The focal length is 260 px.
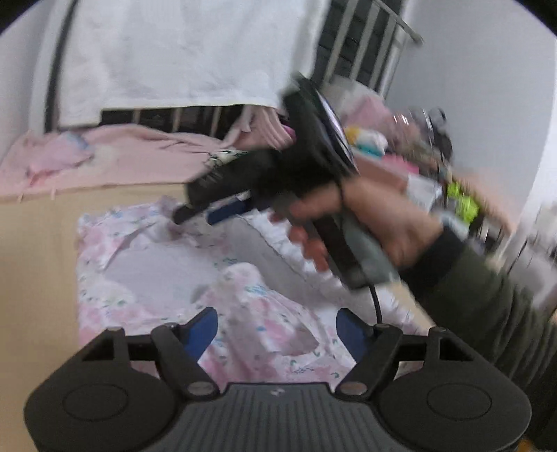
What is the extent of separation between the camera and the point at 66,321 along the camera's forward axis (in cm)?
16.1

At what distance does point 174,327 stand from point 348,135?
664mm

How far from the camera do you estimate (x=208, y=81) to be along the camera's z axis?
0.600 meters

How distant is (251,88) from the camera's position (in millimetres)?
648

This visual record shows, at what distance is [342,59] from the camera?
813 mm

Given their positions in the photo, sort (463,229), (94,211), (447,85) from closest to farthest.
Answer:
(94,211), (463,229), (447,85)

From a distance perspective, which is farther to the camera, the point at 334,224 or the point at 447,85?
the point at 447,85

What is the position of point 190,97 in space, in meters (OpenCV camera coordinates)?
(-0.249, -0.436, 0.612)

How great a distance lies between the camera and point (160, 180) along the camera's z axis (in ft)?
1.545

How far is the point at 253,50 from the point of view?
591 millimetres

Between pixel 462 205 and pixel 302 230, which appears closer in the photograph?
pixel 302 230

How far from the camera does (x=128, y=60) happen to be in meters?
0.453

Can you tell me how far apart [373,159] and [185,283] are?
52.0 centimetres

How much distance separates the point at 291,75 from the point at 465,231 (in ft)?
2.366

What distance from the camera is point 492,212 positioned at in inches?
23.10

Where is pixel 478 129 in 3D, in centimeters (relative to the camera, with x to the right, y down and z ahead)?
(85.9, -51.8, 75.7)

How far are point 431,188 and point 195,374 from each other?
0.590m

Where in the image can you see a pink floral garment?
(264, 313)
